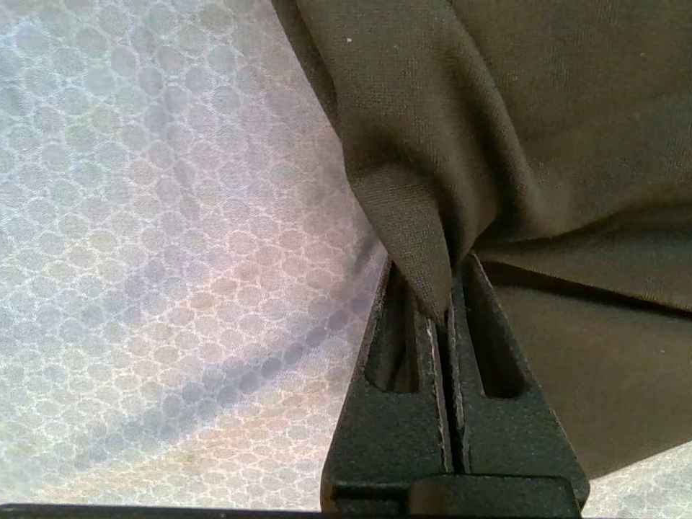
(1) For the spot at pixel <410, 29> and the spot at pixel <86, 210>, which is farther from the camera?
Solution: the spot at pixel <86, 210>
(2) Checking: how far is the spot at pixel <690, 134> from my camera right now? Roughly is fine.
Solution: around 107 mm
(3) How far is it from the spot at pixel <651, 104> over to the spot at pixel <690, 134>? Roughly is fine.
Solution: around 12 mm
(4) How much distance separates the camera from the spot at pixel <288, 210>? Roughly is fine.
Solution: around 123 mm
